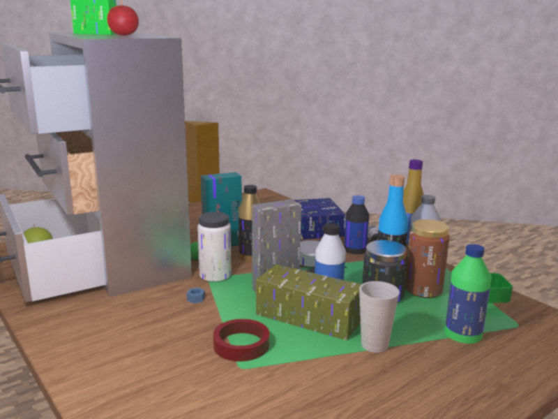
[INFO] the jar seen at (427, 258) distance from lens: 43.7 inches
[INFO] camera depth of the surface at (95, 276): 44.5 inches
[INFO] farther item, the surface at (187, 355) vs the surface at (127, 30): the surface at (127, 30)
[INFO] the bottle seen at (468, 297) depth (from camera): 37.8 inches
